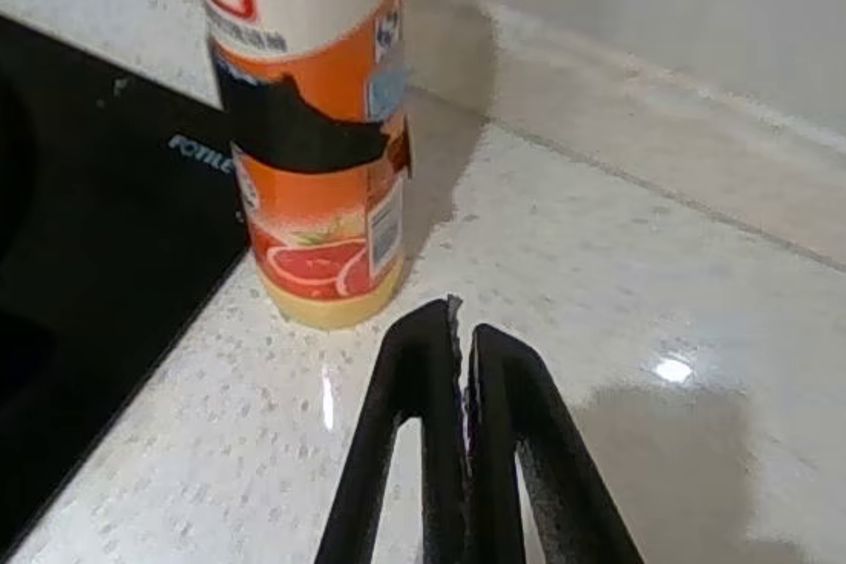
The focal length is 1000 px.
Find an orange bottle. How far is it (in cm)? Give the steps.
Location: (304, 78)
Edges: (214, 74), (407, 72)
Span in the image = sqrt((407 - 214)^2 + (74 - 72)^2) = 193 px
Actual span ≈ 5.2 cm
Distance from the camera = focal length * actual span / span in the image = 1000 * 5.2 / 193 = 26.9 cm
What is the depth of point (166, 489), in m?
0.336
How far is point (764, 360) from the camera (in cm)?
35.2
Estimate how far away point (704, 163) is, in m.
0.388
